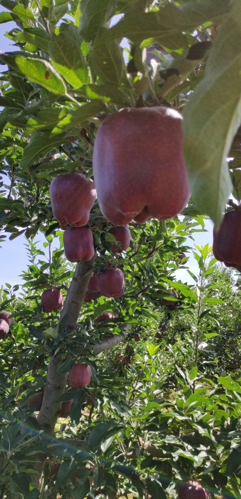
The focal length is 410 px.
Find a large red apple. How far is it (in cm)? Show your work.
Position in the image: (140, 165)
Opposite edges: (137, 222), (142, 107)
Apparent size = √((142 - 137)² + (222 - 107)²) = 115 px
Actual size ≈ 9.6 cm
Distance = focal length · actual size / apparent size = 410 · 9.6 / 115 = 34.2 cm
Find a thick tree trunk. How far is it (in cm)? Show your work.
Position in the image: (53, 375)
Opposite edges: (44, 431), (83, 263)
Apparent size = √((83 - 44)² + (431 - 263)²) = 172 px
Actual size ≈ 46.9 cm
Distance = focal length · actual size / apparent size = 410 · 46.9 / 172 = 111.8 cm
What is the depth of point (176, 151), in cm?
34.1
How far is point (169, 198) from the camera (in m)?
0.35
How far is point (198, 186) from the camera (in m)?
0.22
